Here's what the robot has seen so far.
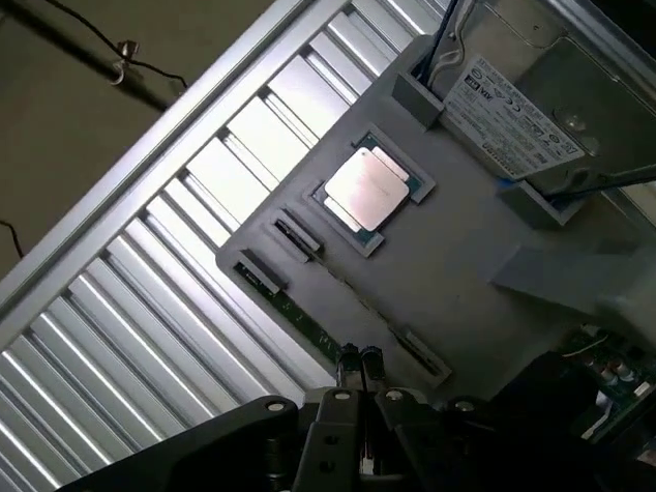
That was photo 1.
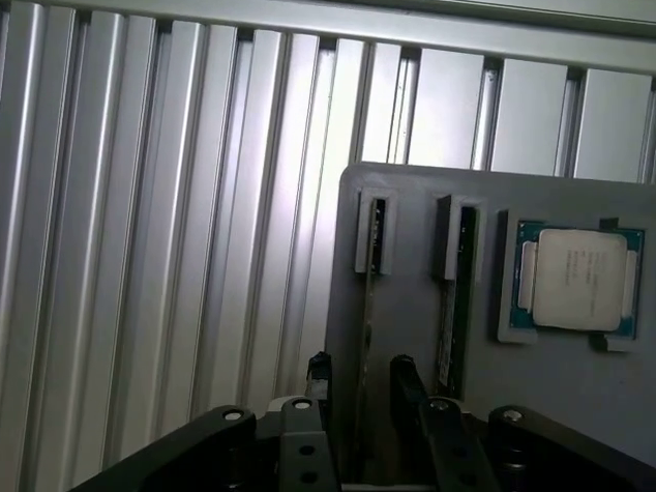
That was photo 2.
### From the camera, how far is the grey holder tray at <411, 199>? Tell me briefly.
Approximately 187 millimeters.

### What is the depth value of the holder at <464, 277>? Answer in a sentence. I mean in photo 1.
I'd estimate 264 millimeters.

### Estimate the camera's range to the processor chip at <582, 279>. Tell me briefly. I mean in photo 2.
170 millimeters.

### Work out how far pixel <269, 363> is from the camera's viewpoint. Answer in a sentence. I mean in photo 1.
It's about 279 millimeters away.

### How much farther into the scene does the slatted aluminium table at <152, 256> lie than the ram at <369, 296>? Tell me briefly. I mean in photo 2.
Something like 26 millimeters.

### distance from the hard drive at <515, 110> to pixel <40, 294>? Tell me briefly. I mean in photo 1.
Around 322 millimeters, point to point.

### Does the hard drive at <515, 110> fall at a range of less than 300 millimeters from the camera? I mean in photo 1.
yep

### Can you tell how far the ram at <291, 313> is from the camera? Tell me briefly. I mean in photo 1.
Depth: 252 millimeters.

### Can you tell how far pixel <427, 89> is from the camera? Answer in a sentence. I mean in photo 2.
Pixel <427, 89> sits about 194 millimeters away.

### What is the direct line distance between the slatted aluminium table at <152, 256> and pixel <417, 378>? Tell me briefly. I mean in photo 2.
136 millimeters or so.

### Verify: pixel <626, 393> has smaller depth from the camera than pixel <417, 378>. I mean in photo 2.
nope

